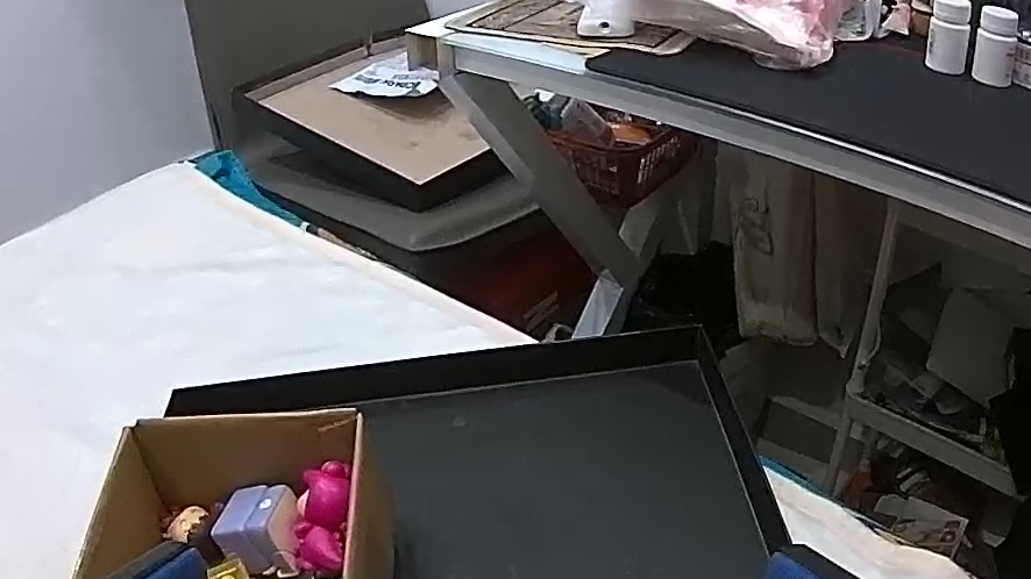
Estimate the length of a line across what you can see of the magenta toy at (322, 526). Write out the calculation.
True span ≈ 6.6 cm
Opposite edges: (317, 574), (329, 461)
Span in the image = √((329 - 317)² + (574 - 461)²) = 114 px
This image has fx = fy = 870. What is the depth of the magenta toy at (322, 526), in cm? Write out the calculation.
Distance from the camera = focal length × true span / span in the image = 870 × 6.6 / 114 = 50.4 cm
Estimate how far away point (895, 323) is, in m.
0.824
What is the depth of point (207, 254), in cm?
83.8
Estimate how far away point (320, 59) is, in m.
1.134
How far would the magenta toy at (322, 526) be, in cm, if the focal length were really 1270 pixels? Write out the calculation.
Distance from the camera = focal length × true span / span in the image = 1270 × 6.6 / 114 = 73.5 cm
